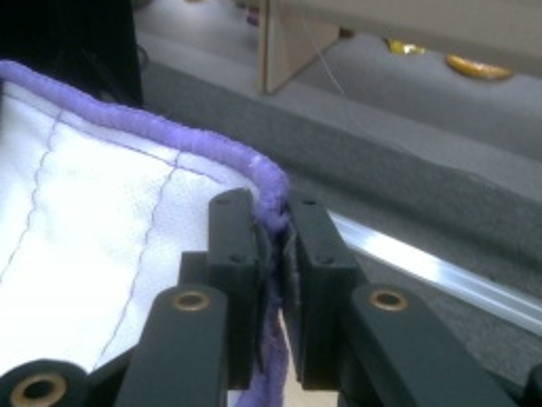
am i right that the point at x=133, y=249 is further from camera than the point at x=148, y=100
no
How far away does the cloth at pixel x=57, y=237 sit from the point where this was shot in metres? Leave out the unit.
0.134
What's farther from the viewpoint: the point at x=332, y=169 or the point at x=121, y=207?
point at x=332, y=169
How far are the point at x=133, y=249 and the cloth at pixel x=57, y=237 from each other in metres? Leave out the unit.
0.029
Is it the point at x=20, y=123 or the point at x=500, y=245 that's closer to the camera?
point at x=20, y=123
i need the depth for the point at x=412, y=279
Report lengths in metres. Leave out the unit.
1.187
